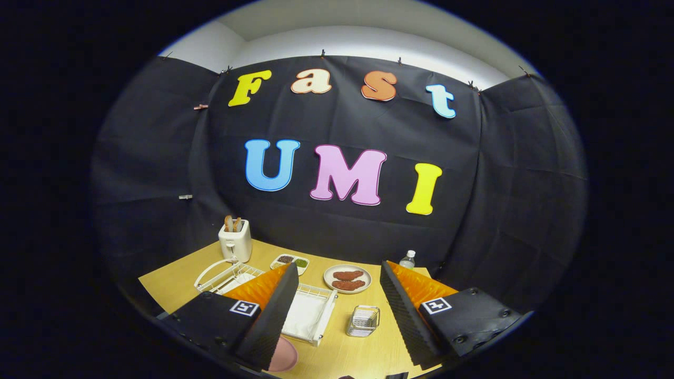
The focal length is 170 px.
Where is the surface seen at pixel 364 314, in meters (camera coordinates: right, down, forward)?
(0.071, 0.415, 0.406)

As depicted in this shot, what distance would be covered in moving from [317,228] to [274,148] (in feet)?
1.739

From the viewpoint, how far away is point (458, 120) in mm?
739

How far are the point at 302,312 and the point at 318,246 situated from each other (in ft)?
1.615

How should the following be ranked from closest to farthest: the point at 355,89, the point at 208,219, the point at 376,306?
the point at 376,306
the point at 355,89
the point at 208,219

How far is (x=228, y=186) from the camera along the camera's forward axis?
876 millimetres

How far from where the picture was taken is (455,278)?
78.5 centimetres

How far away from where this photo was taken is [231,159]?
84.5 centimetres

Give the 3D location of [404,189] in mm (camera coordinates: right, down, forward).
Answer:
(314, -41, 825)

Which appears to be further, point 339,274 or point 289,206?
point 289,206

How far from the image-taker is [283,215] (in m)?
0.880

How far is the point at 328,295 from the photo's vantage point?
51.5cm

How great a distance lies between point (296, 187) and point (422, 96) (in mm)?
905

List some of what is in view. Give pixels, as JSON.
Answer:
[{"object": "table", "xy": [337, 352]}]

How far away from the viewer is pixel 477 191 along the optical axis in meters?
0.768

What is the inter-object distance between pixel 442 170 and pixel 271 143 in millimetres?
920

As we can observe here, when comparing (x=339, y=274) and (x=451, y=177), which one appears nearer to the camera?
(x=339, y=274)

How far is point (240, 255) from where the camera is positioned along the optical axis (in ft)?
1.983
